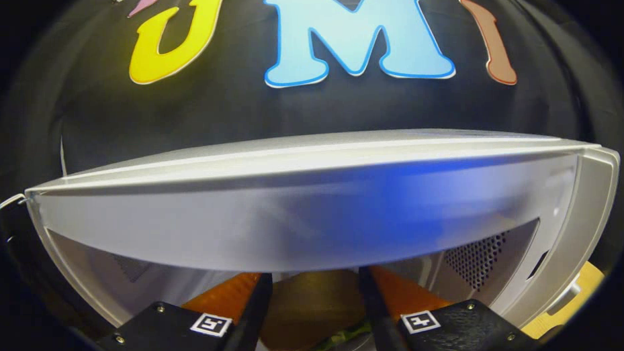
The estimated depth of the point at (353, 21) from the camera is 30.6 cm.
Checking the point at (298, 52) against the point at (248, 303), the farther from the camera turns out to be the point at (298, 52).
From the lens, the point at (250, 81) is about 35.1 cm away.
Going straight from the point at (340, 25) to the point at (298, 52) covers 10.4 cm.
